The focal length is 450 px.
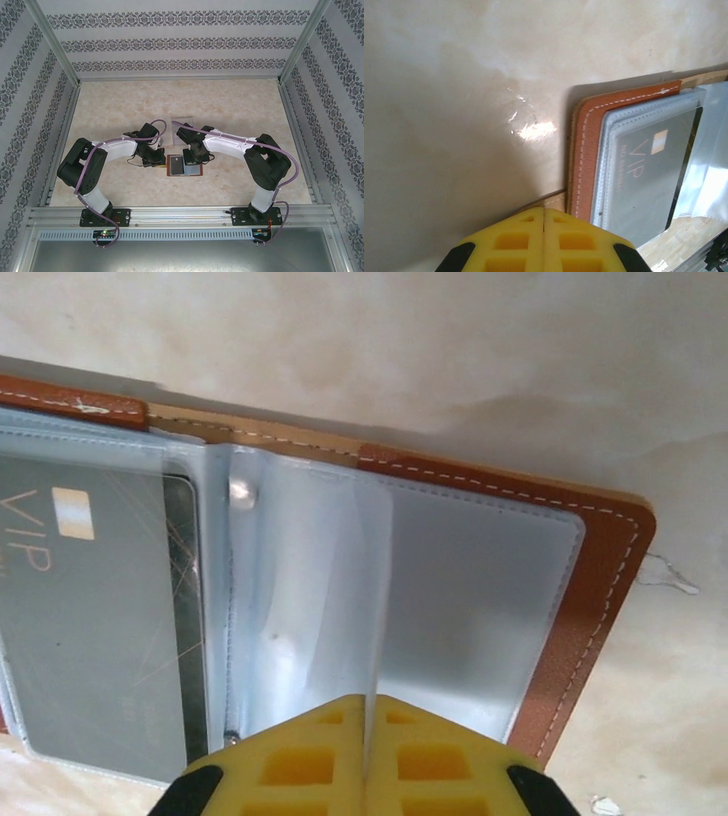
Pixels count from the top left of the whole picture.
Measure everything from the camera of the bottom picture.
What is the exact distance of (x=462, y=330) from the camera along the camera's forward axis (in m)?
0.081

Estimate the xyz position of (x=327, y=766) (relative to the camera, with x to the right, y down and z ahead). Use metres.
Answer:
(-0.006, 0.034, 0.070)

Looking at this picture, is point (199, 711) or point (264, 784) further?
point (199, 711)

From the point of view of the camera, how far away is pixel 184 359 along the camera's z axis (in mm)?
89

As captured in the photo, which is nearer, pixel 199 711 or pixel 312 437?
pixel 312 437

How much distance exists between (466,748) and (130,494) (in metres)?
0.081

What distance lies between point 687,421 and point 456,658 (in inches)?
2.64

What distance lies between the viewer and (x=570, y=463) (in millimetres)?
88

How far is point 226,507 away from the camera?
96 mm

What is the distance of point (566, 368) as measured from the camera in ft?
0.268

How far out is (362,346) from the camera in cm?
8.4

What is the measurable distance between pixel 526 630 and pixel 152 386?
0.096 m

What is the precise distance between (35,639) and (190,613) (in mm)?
44

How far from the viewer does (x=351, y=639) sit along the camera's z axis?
0.105 meters

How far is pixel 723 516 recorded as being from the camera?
88mm

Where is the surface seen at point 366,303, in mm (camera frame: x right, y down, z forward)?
(0, -45, 81)

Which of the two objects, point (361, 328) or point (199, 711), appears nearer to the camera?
point (361, 328)

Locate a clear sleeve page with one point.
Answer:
(379, 601)
